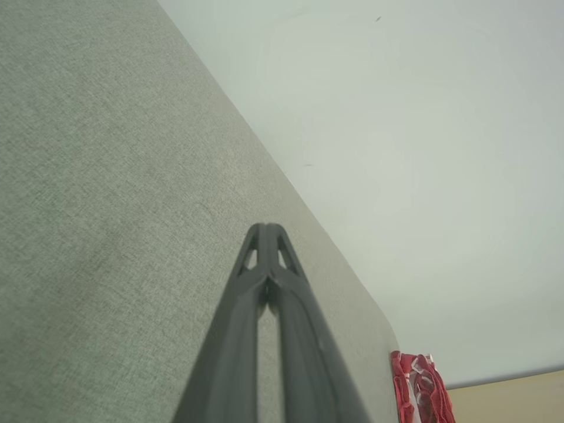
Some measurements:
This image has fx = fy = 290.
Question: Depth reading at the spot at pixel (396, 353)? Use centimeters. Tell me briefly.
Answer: It's 55.8 centimeters away.

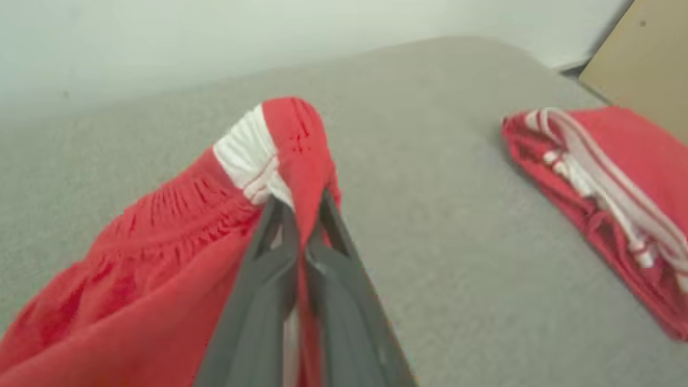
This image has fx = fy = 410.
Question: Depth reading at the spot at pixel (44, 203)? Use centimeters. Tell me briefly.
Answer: It's 21.4 centimeters away.

